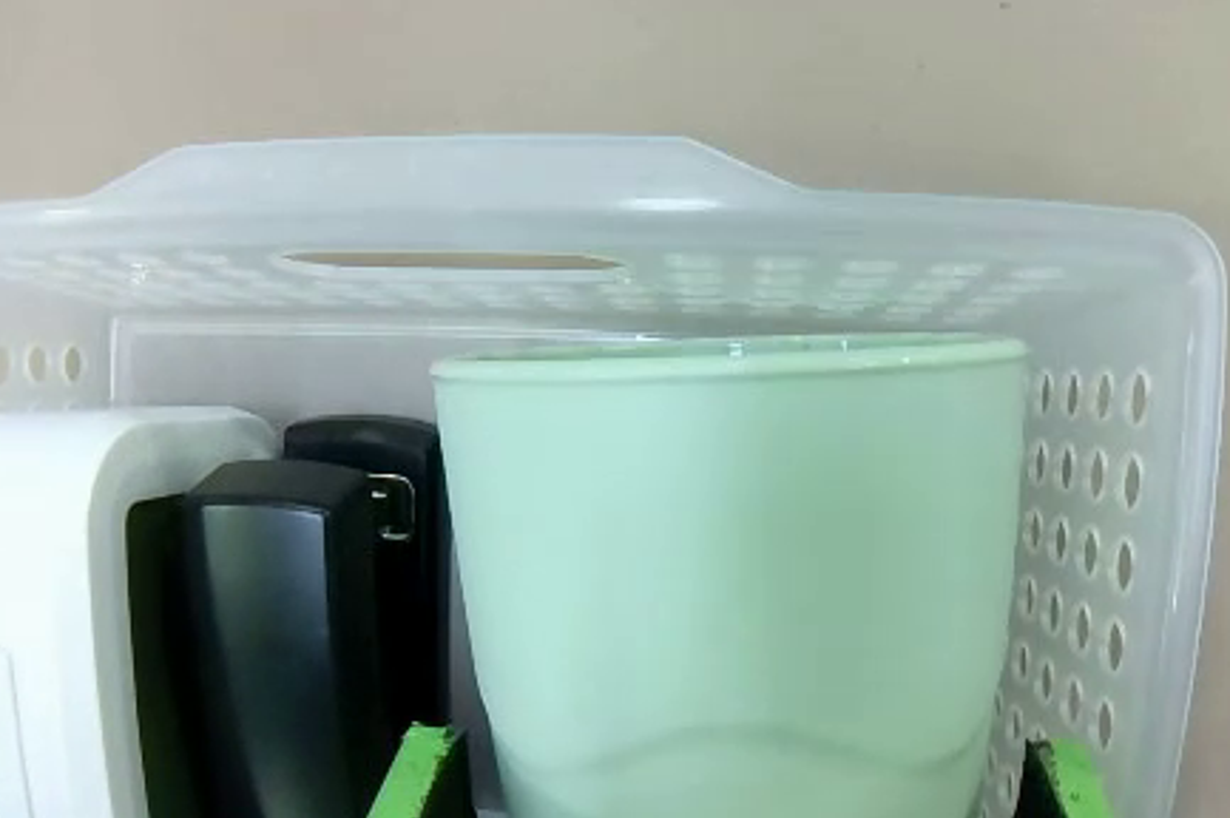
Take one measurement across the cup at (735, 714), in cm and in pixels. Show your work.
Real size: about 5.7 cm
Edge pixels: (490, 714), (989, 714)
Size in the image = 989 - 490 = 499 px
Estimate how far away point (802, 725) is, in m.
0.100
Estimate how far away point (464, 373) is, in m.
0.103
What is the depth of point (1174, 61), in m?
0.174
